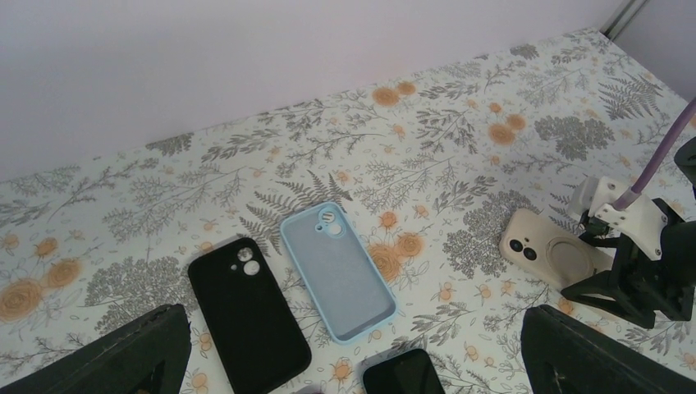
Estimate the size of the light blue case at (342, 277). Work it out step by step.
Real size ≈ 15.2 cm
Edge pixels: (307, 209), (369, 330)
Apparent size = sqrt((369 - 307)^2 + (330 - 209)^2) = 136 px
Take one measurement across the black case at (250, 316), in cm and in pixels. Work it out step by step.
Real size ≈ 7.6 cm
Edge pixels: (211, 334), (286, 301)
Apparent size = sqrt((286 - 211)^2 + (334 - 301)^2) = 82 px
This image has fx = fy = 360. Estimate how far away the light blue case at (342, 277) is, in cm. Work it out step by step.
Depth = focal length * real size / apparent size = 360 * 15.2 / 136 = 40.2 cm
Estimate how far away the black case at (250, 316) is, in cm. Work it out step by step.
Depth = focal length * real size / apparent size = 360 * 7.6 / 82 = 33.4 cm
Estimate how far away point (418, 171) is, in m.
0.474
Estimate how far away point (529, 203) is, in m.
0.465
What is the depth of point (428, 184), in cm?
46.5
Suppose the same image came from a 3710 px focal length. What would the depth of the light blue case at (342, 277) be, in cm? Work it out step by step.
Depth = focal length * real size / apparent size = 3710 * 15.2 / 136 = 414.6 cm
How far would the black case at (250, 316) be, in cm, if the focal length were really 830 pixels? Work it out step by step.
Depth = focal length * real size / apparent size = 830 * 7.6 / 82 = 76.9 cm
